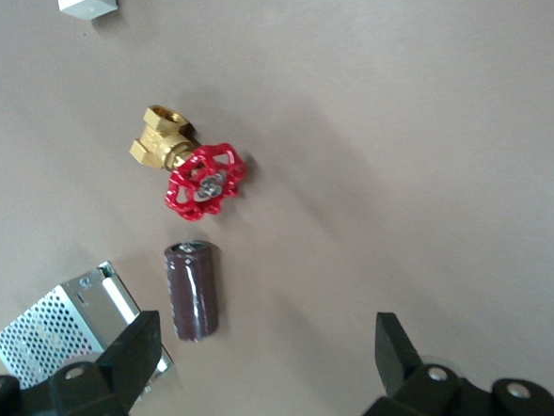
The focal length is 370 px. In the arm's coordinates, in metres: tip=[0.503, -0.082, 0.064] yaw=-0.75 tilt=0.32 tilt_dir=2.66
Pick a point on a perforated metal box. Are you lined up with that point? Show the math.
Perforated metal box: at (57, 322)
Spot straight below the gripper: (310, 271)
Offset right in the image ≈ -0.182 m
Offset up in the image ≈ -0.045 m
Image right, in the arm's axes = (cos(yaw), sin(yaw)) = (cos(-0.75), sin(-0.75)) = (0.732, -0.682)
Image up, in the arm's axes = (-sin(yaw), cos(yaw)) = (0.682, 0.732)
Move = offset right * image right + offset up * image up = -0.182 * (0.732, -0.682) + (-0.045) * (0.682, 0.732) = (-0.164, 0.091) m
New position = tip + move = (0.503, -0.082) + (-0.164, 0.091) = (0.339, 0.009) m
Length of the move = sqrt((-0.164)^2 + 0.091^2) = 0.188 m
Lined up (within 0.02 m)? 0.188 >= 0.02, so no
